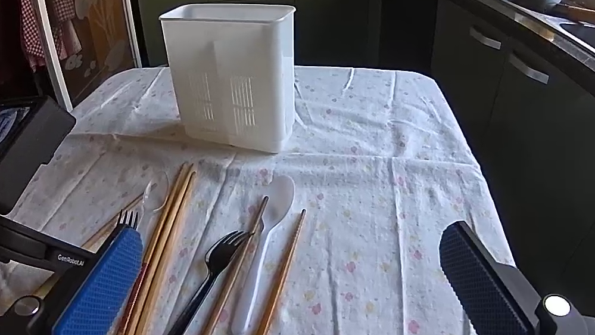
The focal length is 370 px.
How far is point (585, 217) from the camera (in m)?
0.450
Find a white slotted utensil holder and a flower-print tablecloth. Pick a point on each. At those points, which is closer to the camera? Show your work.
White slotted utensil holder: pixel (230, 81), depth ~ 38.4 cm
Flower-print tablecloth: pixel (379, 271), depth ~ 27.9 cm
Compare the depths: 27.9 < 38.4
Closer to the camera: flower-print tablecloth
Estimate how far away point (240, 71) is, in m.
0.372
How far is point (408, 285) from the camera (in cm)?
26.4
